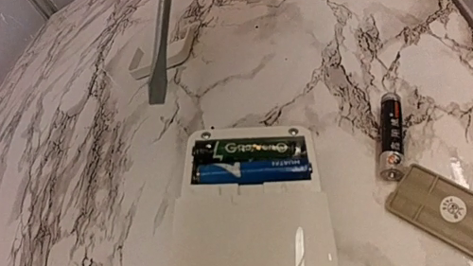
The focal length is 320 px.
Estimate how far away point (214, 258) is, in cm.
9.6
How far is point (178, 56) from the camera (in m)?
0.233
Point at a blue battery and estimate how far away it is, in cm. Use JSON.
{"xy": [259, 171], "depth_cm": 11.9}
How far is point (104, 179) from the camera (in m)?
0.195
